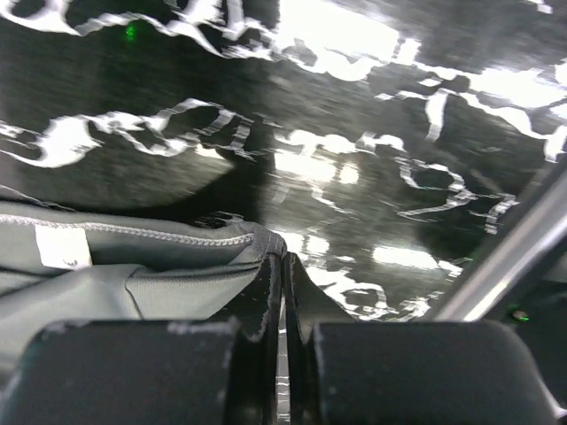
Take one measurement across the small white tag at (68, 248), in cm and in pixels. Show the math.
True size ≈ 2.5 cm
Edges: (38, 246), (89, 250)
Size in pixels = sqrt((89 - 38)^2 + (250 - 246)^2) = 51 px
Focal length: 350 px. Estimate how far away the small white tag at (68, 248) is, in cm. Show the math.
Depth = focal length * true size / size in pixels = 350 * 2.5 / 51 = 17.2 cm
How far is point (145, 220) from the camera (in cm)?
16.8
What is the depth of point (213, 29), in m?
0.12
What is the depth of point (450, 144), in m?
0.17
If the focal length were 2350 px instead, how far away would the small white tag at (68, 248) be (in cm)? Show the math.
Depth = focal length * true size / size in pixels = 2350 * 2.5 / 51 = 115.2 cm
